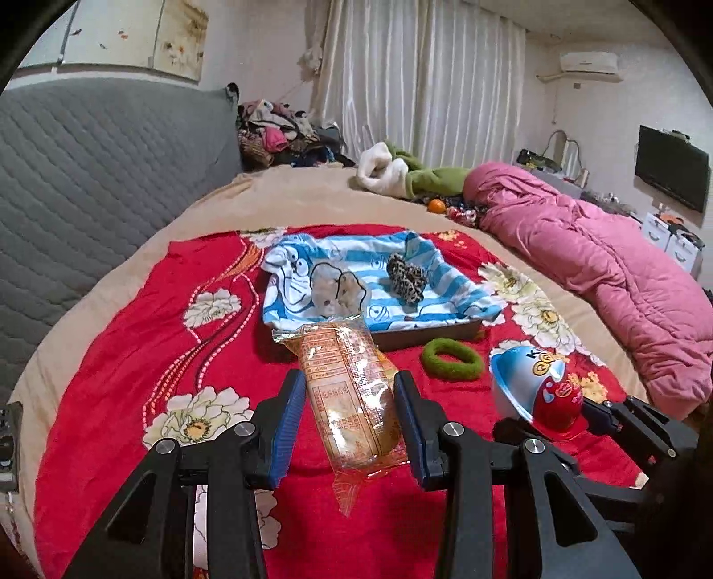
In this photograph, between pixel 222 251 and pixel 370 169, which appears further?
pixel 370 169

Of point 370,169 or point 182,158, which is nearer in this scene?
point 182,158

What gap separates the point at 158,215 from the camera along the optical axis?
28.22 inches

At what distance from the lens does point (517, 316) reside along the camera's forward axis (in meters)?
0.427

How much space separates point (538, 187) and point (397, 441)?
107.0 centimetres

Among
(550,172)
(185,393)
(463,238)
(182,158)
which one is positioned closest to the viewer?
(185,393)

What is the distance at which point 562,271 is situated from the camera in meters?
0.589

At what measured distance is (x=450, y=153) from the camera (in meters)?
2.440

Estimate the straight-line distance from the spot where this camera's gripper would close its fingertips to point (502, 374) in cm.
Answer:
8.2

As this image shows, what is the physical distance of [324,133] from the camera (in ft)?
7.058

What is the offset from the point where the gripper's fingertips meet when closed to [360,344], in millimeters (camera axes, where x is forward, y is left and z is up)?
(8, -4, 15)

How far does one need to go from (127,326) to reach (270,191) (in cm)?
88.1

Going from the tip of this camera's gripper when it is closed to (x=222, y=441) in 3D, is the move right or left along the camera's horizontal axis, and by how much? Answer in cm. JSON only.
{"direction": "left", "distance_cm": 3.9}

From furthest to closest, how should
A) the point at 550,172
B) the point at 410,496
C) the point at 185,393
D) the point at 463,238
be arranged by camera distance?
the point at 550,172 → the point at 463,238 → the point at 185,393 → the point at 410,496

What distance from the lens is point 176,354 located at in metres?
0.299

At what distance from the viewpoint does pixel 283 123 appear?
1632 millimetres

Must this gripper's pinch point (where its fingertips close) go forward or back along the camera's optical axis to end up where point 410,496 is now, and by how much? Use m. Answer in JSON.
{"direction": "forward", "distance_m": 0.065}

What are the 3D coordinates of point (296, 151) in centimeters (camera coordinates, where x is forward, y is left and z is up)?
(166.6, 38.8, 106.2)

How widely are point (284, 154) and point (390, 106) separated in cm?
126.3

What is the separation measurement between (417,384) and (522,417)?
21.0 centimetres

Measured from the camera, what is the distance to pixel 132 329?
1.007ft

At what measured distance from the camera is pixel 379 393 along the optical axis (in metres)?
0.120

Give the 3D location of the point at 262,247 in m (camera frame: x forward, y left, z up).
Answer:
(0.556, 0.191, 0.122)

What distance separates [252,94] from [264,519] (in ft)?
9.485

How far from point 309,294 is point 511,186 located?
2.658 ft

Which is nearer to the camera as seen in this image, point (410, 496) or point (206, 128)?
point (410, 496)

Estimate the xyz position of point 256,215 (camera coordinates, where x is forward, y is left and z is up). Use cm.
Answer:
(77.5, 29.3, 27.5)
